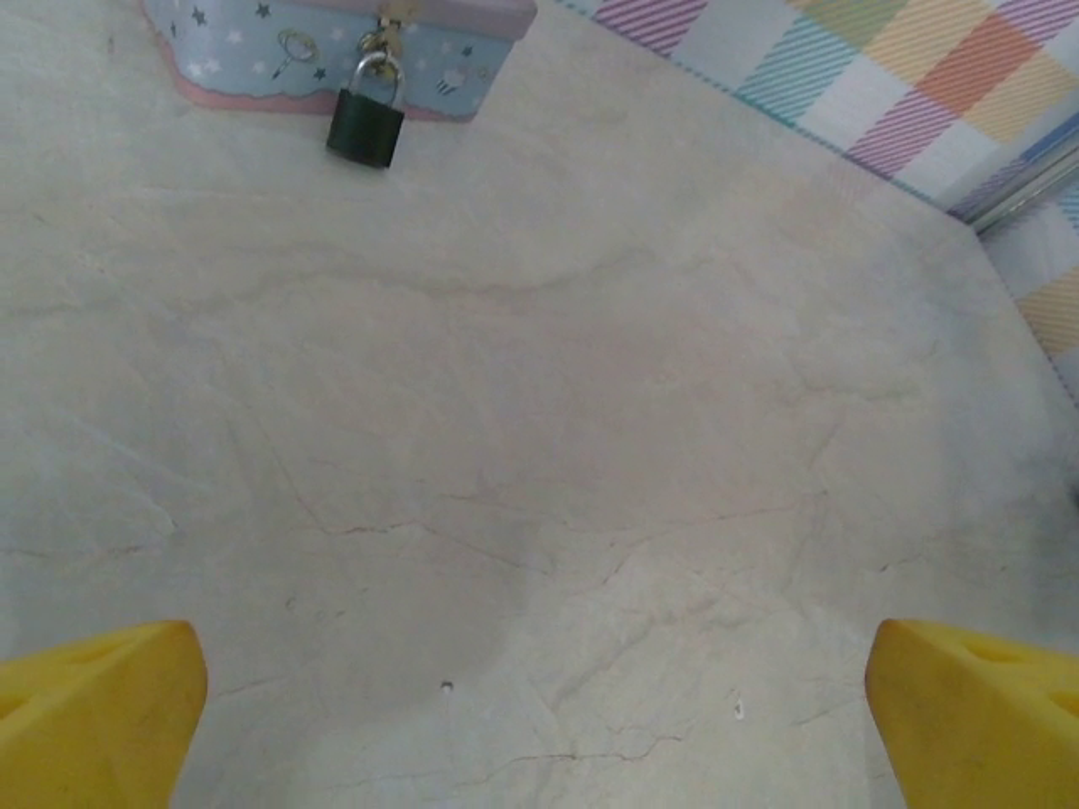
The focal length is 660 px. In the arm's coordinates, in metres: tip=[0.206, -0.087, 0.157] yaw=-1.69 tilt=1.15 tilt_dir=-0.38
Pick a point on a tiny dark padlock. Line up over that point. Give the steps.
Tiny dark padlock: at (366, 127)
Where the gripper would land: (291, 771)
Gap right in the image ≈ -0.026 m (measured parallel to the ground, though from here the point appears right of the landing spot)
Gap up in the image ≈ 0.271 m
Image right, in the arm's axes = (cos(yaw), sin(yaw)) = (cos(-1.69), sin(-1.69)) = (-0.119, -0.993)
Image up, in the arm's axes = (-sin(yaw), cos(yaw)) = (0.993, -0.119)
Move = gap right × image right + gap up × image up = -0.026 × (-0.119, -0.993) + 0.271 × (0.993, -0.119) = (0.272, -0.006) m
Goal = tip + move = (0.206, -0.087) + (0.272, -0.006) = (0.478, -0.093) m
Length of the move = √(0.272² + (-0.006)²) = 0.272 m
Lined up before moving (within 0.02 m)? 0.272 ≥ 0.02, so no
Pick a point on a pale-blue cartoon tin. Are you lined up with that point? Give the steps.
Pale-blue cartoon tin: at (253, 42)
Where the gripper would land: (291, 771)
Gap right in the image ≈ -0.083 m
Gap up in the image ≈ 0.269 m
Image right, in the arm's axes = (cos(yaw), sin(yaw)) = (cos(-1.69), sin(-1.69)) = (-0.119, -0.993)
Image up, in the arm's axes = (-sin(yaw), cos(yaw)) = (0.993, -0.119)
Move = gap right × image right + gap up × image up = -0.083 × (-0.119, -0.993) + 0.269 × (0.993, -0.119) = (0.277, 0.050) m
Goal = tip + move = (0.206, -0.087) + (0.277, 0.050) = (0.483, -0.037) m
Length of the move = √(0.277² + 0.050²) = 0.281 m
Lined up (within 0.02 m)? 0.281 ≥ 0.02, so no
